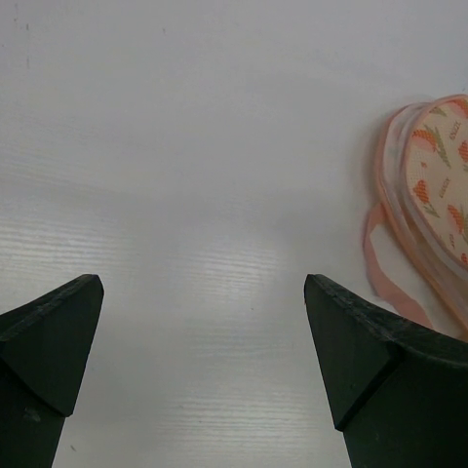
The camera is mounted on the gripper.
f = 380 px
The bag at (458, 205) — how far ahead of the fingertips along the approach axis?
a. 111 millimetres b. 179 millimetres
b. 179 millimetres
Check: the bag at (458, 205) lies to the left of the end effector?
a. No b. Yes
a. No
